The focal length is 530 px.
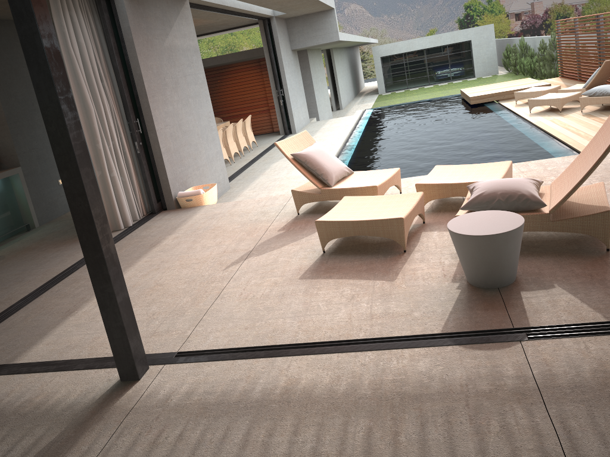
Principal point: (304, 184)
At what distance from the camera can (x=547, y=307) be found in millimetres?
3002

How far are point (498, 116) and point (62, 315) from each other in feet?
32.6

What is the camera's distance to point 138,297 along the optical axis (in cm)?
431

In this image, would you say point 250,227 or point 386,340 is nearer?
point 386,340

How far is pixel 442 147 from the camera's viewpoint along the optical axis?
30.8 ft

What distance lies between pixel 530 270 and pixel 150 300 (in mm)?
2840

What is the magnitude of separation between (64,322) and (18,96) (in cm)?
477

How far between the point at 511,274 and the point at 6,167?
6976 millimetres

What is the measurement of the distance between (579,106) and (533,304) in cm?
918

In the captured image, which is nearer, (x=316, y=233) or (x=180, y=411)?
(x=180, y=411)

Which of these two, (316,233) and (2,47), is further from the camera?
(2,47)

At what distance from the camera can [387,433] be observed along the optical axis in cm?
223

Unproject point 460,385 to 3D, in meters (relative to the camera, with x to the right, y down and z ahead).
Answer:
(0.72, 0.93, 2.45)

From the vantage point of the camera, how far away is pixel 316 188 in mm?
5818

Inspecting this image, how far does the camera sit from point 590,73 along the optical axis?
13.7 m

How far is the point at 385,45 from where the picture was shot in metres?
30.5

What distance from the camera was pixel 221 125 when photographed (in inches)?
525

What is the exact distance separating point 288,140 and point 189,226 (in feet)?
5.11

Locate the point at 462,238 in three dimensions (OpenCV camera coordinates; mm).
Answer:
(981, 336, 3278)

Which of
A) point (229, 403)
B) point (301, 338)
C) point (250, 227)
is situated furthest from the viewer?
point (250, 227)

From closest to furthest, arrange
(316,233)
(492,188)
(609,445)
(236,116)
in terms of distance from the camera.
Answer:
(609,445) → (492,188) → (316,233) → (236,116)

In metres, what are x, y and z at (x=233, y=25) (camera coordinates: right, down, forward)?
(-2.00, -4.44, 14.69)

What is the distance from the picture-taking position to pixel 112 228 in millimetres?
6509
